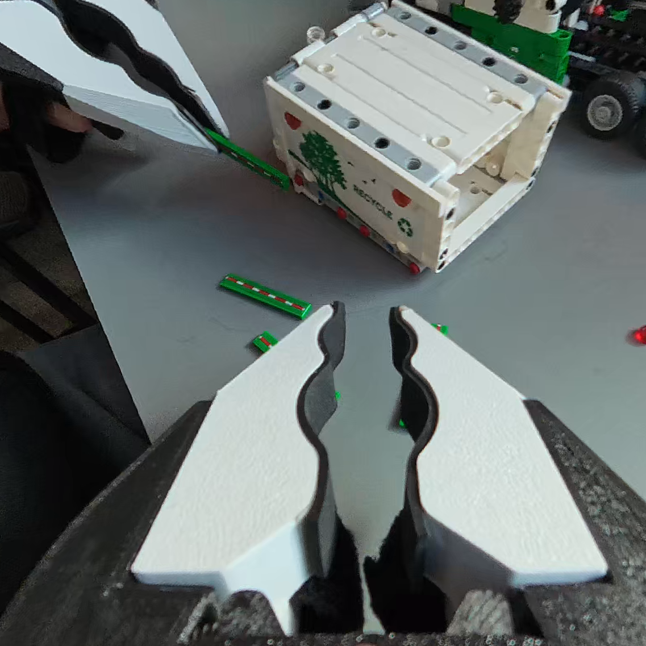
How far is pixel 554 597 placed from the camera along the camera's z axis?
5.5 cm

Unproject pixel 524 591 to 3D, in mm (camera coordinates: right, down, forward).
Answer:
(27, 36, 56)

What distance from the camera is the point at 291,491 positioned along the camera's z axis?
0.243 ft

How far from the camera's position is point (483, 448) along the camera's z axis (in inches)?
3.10

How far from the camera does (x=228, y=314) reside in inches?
8.82

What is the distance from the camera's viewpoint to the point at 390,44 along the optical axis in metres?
0.207

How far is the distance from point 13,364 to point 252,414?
333mm

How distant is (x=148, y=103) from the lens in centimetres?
22.3

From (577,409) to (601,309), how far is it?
4.9 centimetres

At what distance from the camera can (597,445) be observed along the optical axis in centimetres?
15.3

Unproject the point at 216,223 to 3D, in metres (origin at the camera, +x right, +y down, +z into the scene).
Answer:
(-0.055, -0.052, 0.261)

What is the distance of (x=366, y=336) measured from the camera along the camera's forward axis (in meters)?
0.201

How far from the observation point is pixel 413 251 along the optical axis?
20.4 centimetres

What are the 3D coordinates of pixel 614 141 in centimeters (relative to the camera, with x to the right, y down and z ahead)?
(15.6, -9.5, 23.6)
